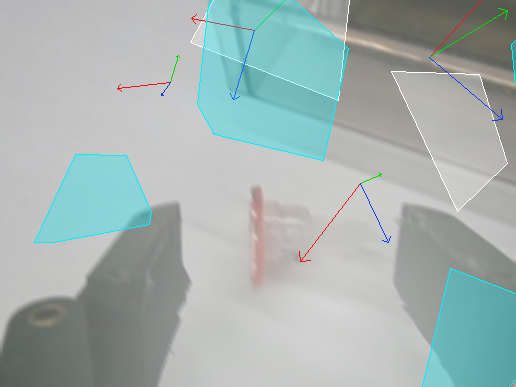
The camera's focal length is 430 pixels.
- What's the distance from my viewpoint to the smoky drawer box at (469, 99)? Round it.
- 0.08m
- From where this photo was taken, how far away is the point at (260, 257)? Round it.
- 0.11m
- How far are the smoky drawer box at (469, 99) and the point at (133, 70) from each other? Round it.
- 0.13m
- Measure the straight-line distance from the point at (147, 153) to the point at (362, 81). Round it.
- 0.08m
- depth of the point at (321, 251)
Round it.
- 0.12m
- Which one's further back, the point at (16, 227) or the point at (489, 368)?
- the point at (16, 227)
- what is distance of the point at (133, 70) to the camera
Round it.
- 0.17m
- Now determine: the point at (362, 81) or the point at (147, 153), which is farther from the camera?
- the point at (147, 153)
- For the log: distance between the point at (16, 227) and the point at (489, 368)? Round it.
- 0.13m
